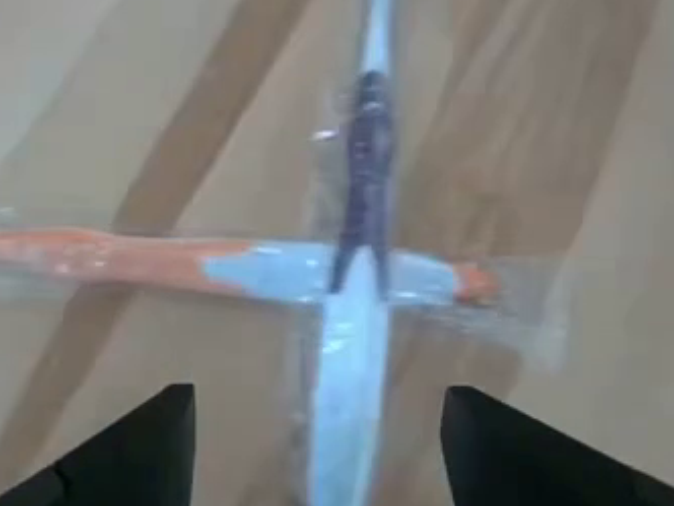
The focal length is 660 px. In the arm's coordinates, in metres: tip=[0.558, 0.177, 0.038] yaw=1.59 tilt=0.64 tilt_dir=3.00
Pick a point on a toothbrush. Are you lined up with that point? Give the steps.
Toothbrush: at (354, 305)
Where the gripper would land if lowered vertically: (285, 430)
Offset right in the picture ≈ 0.014 m
Offset up in the picture ≈ 0.027 m
Picture right, in the arm's axes = (cos(yaw), sin(yaw)) = (cos(1.59), sin(1.59)) = (-0.019, 1.000)
Picture up, in the arm's axes = (-sin(yaw), cos(yaw)) = (-1.000, -0.019)
Move = offset right × picture right + offset up × picture up = 0.014 × (-0.019, 1.000) + 0.027 × (-1.000, -0.019) = (-0.027, 0.013) m
New position = tip + move = (0.558, 0.177) + (-0.027, 0.013) = (0.531, 0.190) m
Distance to move = √((-0.027)² + 0.013²) = 0.030 m
Lined up (within 0.02 m)? 0.030 ≥ 0.02, so no
